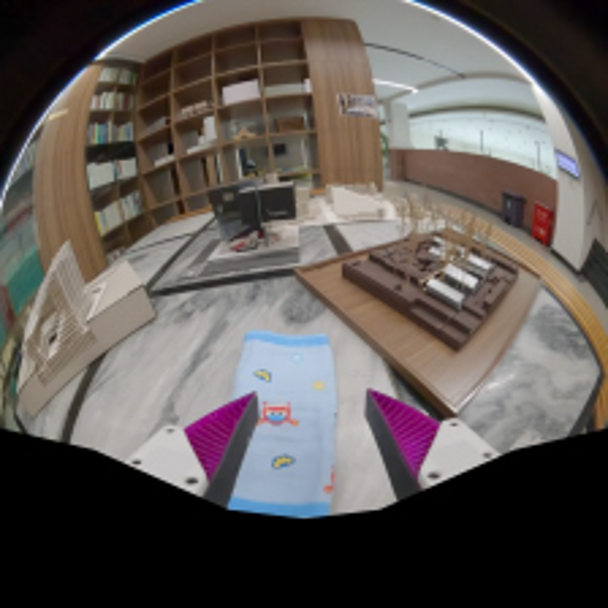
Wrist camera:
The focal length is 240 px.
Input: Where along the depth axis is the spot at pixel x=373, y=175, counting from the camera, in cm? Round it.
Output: Around 239 cm.
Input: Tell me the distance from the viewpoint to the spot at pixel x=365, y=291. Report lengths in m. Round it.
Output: Around 0.46 m.
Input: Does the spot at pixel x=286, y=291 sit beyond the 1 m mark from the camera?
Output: No.
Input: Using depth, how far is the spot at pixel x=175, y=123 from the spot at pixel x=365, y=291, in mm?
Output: Around 2960 mm.
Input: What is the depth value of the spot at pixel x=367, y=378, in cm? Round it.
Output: Around 30 cm.
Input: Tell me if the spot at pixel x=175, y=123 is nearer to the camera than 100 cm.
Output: No.
